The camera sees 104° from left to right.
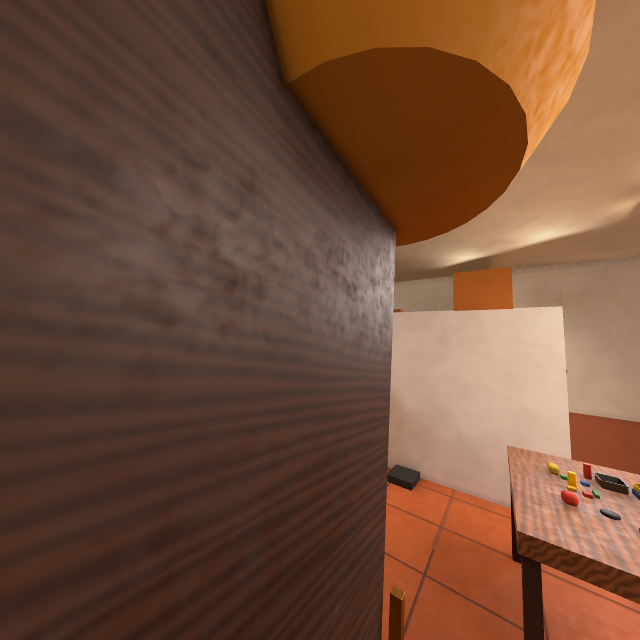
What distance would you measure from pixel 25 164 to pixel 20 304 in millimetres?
92

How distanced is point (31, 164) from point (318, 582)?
2.054 feet

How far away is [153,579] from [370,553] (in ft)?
1.79

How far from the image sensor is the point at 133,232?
209 mm

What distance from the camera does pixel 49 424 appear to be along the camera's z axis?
6.63 inches

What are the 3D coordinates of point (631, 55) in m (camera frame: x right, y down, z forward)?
(1.539, -1.307, 1.213)

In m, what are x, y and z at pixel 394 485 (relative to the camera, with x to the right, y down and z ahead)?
(0.854, 1.897, 2.814)

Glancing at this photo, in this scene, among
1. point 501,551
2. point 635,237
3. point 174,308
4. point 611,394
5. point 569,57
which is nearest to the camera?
point 174,308

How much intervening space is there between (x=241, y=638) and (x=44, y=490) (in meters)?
0.30

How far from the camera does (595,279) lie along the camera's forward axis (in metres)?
3.39

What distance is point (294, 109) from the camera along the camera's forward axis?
0.38m

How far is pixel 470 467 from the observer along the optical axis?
2771mm

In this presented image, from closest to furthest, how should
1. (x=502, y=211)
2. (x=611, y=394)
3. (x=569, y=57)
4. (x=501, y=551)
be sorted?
(x=569, y=57) < (x=501, y=551) < (x=502, y=211) < (x=611, y=394)

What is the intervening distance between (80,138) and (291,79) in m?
0.31

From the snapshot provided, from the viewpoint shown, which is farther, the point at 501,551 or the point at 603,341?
the point at 603,341

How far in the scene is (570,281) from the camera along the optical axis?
353.1 centimetres

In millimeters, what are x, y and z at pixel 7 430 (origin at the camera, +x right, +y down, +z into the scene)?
(-196, 69, 154)

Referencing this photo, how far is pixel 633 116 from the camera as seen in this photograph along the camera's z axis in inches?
58.88

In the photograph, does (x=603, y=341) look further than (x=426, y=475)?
Yes

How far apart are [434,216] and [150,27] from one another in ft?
2.11

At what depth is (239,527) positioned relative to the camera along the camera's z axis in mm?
289

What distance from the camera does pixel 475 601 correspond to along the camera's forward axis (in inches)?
59.23

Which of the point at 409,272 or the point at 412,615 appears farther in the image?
the point at 409,272
